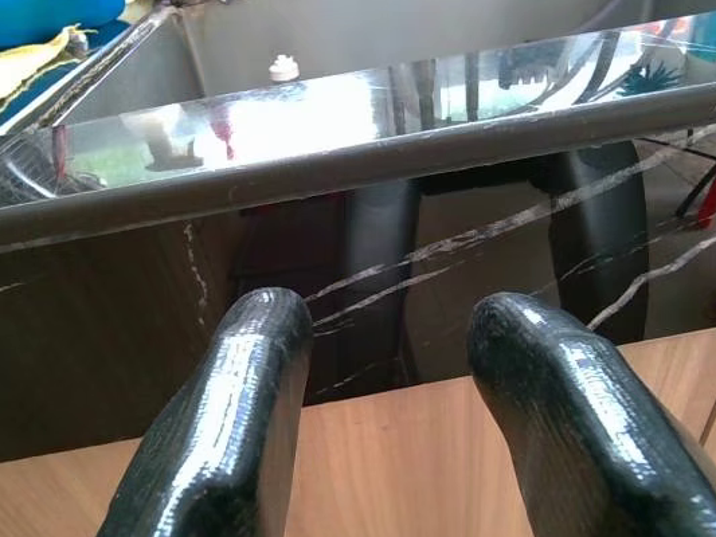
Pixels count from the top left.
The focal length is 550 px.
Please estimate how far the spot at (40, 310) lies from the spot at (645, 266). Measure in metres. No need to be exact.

0.21 m.

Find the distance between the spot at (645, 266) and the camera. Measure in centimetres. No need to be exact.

20 cm.

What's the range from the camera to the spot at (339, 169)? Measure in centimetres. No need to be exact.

17 cm.

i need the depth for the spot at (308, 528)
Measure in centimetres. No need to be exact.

31 cm.

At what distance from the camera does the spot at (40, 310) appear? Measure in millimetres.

180 mm.

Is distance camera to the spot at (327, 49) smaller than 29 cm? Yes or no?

No.

